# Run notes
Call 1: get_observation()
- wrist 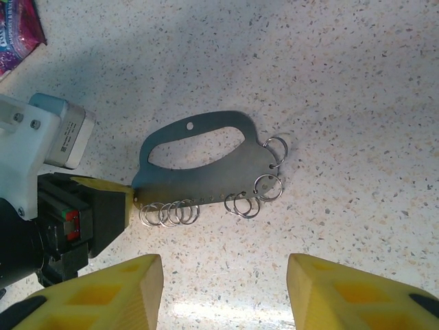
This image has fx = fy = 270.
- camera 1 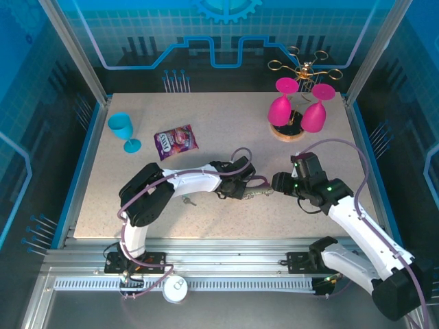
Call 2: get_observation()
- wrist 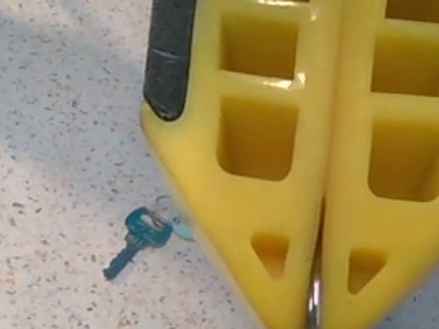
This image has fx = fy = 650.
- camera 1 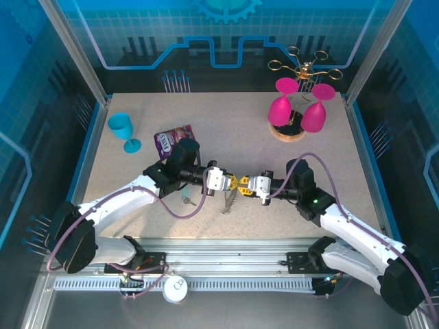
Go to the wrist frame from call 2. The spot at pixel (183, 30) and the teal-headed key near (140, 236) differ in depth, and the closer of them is the spot at pixel (183, 30).
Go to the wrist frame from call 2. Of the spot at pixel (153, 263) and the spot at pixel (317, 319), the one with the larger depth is the spot at pixel (153, 263).
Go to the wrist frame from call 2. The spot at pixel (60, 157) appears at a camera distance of 372mm.
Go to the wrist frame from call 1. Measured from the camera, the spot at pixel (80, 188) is 205mm away.
